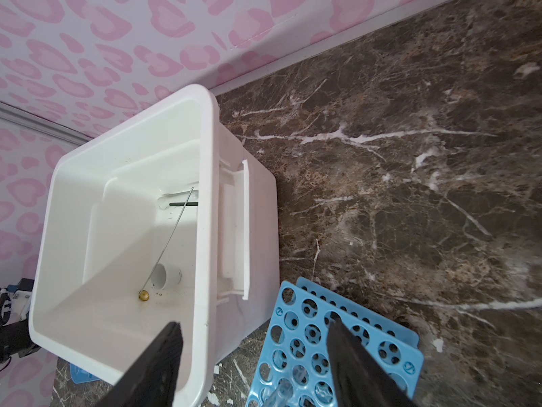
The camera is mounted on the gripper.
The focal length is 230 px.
extra depth of point (338, 253) over point (145, 393): 221 mm
more distant: point (378, 376) or point (366, 181): Point (366, 181)
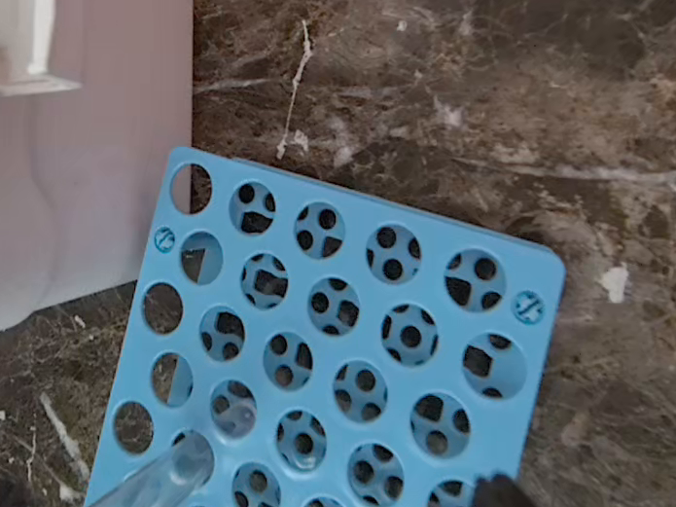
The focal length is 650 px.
extra depth of point (632, 358) over point (429, 494): 38 mm
more distant: point (401, 387) or point (391, 166): Point (391, 166)
